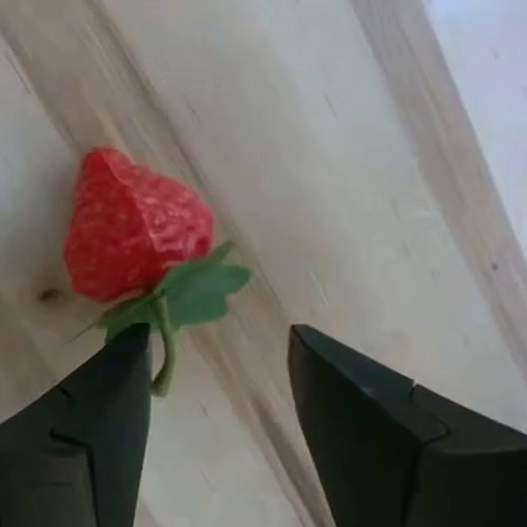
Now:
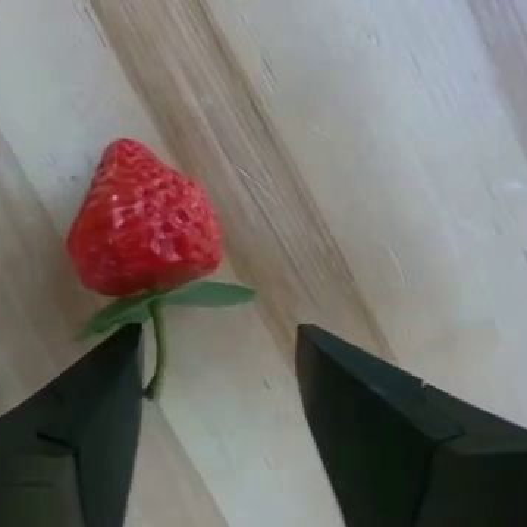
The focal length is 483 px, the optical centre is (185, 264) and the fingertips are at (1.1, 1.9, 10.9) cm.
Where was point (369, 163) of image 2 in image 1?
[288, 191]
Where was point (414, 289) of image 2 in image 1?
[336, 309]
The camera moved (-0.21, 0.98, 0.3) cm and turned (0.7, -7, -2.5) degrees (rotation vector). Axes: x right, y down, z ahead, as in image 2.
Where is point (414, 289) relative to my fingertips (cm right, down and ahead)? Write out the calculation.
In image 1: (336, 309)
Lens distortion: small
With the camera's turn undone = (336, 309) rotated by (-0.7, 7, 2.5) degrees = (402, 325)
Shift in y = 325 - 289 = 36 px
Pixels from centre = 325 - 264 = 61 px
Depth = (focal length · move down - pixels from centre · move ahead) / shift = (483 · 0.98 - 61 · 0.3) / 36 = (473.34 - 18.3) / 36 = 455.04 / 36 = 12.6 cm
Right of the camera = (x - centre x) · depth / focal length = (414 - 185) · 12.6 / 483 = 6.0 cm
Down from the camera = (y - centre y) · depth / focal length = (289 - 264) · 12.6 / 483 = 0.7 cm
Offset = (right, down, depth) - fingertips = (6.0, 0.7, 12.6) - (1.1, 1.9, 10.9) = (4.9, -1.2, 1.7) cm
Between the fingers? no
